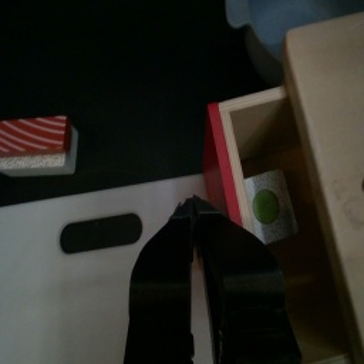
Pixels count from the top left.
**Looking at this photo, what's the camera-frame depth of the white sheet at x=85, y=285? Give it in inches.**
8.1 inches

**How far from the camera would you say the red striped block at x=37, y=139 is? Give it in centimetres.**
21.3 centimetres

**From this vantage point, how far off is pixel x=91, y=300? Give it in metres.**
0.203 metres

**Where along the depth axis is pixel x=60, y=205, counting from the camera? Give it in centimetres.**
22.3 centimetres

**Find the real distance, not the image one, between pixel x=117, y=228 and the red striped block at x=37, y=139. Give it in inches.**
3.9 inches

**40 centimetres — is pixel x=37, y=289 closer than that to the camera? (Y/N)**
Y

